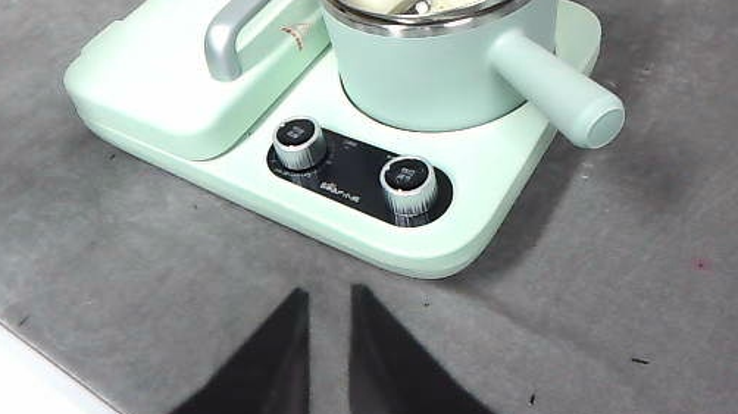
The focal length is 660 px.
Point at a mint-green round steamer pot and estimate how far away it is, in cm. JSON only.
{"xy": [438, 72], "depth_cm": 39.8}
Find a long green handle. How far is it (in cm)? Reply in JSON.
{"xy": [556, 87], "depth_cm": 35.2}
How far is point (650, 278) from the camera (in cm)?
39.5
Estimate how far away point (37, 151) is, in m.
0.600
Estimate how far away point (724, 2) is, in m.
0.542
